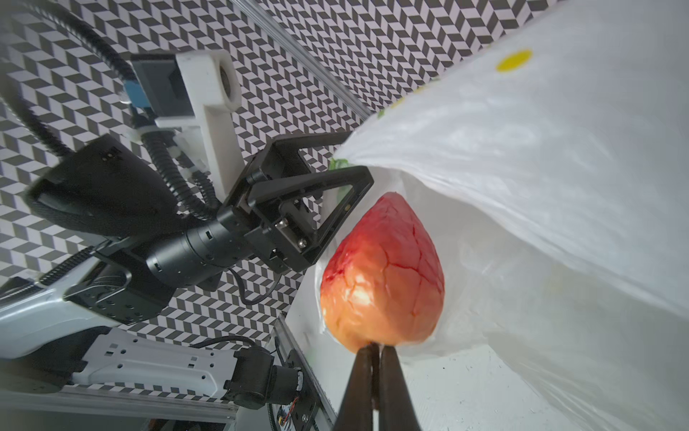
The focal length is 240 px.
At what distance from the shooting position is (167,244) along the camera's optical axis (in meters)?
0.190

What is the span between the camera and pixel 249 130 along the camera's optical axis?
2.333 feet

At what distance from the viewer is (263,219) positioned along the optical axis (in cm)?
16.0

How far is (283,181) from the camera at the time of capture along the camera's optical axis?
161mm

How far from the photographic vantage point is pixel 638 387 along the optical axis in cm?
16.4

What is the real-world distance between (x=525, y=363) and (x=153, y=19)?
0.923 m

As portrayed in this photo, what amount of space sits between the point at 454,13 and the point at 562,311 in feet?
1.681

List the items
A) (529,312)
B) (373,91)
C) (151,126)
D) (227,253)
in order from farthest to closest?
1. (373,91)
2. (529,312)
3. (227,253)
4. (151,126)

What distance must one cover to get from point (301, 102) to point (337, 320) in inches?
31.98

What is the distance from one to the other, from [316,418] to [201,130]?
442mm

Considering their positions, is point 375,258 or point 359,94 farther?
point 359,94

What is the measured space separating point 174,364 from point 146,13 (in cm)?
71.9

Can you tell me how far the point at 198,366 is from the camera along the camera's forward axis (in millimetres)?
401

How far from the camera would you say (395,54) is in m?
0.594

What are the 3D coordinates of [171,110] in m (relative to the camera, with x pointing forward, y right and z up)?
(0.143, -0.112, 0.061)

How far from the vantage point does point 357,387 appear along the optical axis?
6.8 cm

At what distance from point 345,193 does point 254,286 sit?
65.3 cm

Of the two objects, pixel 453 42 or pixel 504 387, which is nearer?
pixel 504 387

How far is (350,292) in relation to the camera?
83 millimetres

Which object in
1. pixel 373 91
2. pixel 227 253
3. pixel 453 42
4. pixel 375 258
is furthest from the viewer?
pixel 373 91

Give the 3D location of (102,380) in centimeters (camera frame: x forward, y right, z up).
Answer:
(34.2, -36.5, -21.2)

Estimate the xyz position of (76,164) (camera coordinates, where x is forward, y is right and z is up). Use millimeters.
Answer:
(152, -179, 33)

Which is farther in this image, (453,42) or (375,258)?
(453,42)
